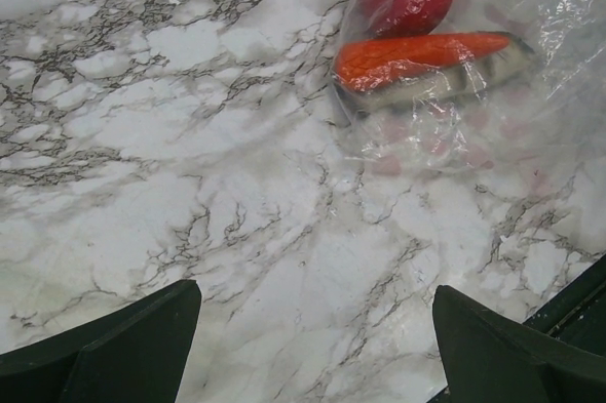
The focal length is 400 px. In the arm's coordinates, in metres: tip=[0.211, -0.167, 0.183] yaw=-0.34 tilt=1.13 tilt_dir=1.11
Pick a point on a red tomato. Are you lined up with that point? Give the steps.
Red tomato: at (395, 14)
Where the gripper would land if it went straight down: (268, 320)
Gap right in the picture ~ 0.093 m
Gap up in the picture ~ 0.253 m
Picture right, in the arm's axes = (cos(yaw), sin(yaw)) = (cos(-0.34), sin(-0.34)) = (0.943, -0.333)
Picture up, in the arm's axes = (-sin(yaw), cos(yaw)) = (0.333, 0.943)
Move = gap right * picture right + gap up * picture up = 0.093 * (0.943, -0.333) + 0.253 * (0.333, 0.943) = (0.172, 0.208) m
Goal = tip + move = (0.211, -0.167) + (0.172, 0.208) = (0.383, 0.041) m
Distance to move = sqrt(0.172**2 + 0.208**2) = 0.270 m
Lined up (within 0.02 m)? 0.270 >= 0.02, so no
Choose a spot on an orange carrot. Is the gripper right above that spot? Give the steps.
Orange carrot: at (369, 65)
Where the gripper would land if it went straight down: (268, 320)
Gap right in the picture ~ 0.072 m
Gap up in the picture ~ 0.206 m
Picture right, in the arm's axes = (cos(yaw), sin(yaw)) = (cos(-0.34), sin(-0.34)) = (0.943, -0.333)
Picture up, in the arm's axes = (-sin(yaw), cos(yaw)) = (0.333, 0.943)
Move = gap right * picture right + gap up * picture up = 0.072 * (0.943, -0.333) + 0.206 * (0.333, 0.943) = (0.136, 0.170) m
Goal = tip + move = (0.211, -0.167) + (0.136, 0.170) = (0.347, 0.003) m
Distance to move = sqrt(0.136**2 + 0.170**2) = 0.218 m
Lined up (within 0.02 m)? 0.218 >= 0.02, so no
